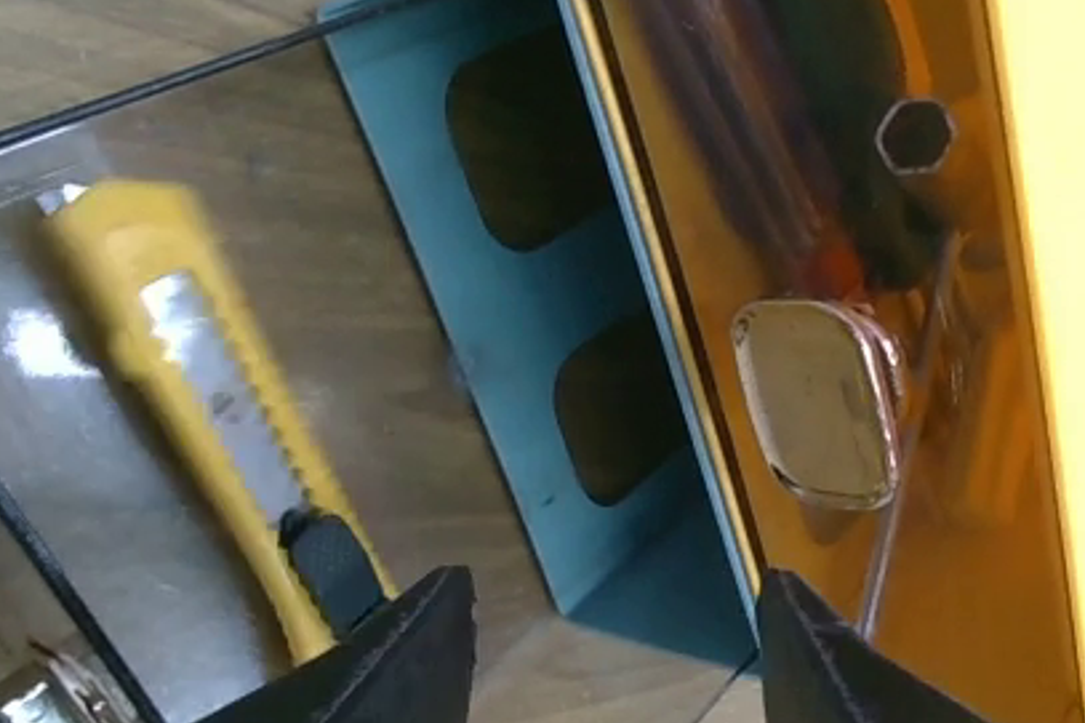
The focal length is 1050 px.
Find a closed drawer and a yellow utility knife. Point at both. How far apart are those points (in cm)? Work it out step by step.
Closed drawer: at (822, 313), depth: about 16.0 cm
Yellow utility knife: at (211, 398), depth: about 19.4 cm
Offset across the image: about 10.9 cm
Depth offset = 19.4 - 16.0 = 3.4 cm
Distance = sqrt(offset across the image^2 + depth offset^2) = sqrt(10.9^2 + 3.4^2) = 11.4 cm
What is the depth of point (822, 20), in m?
0.167
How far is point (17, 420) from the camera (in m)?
0.184
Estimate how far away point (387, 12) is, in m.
0.222
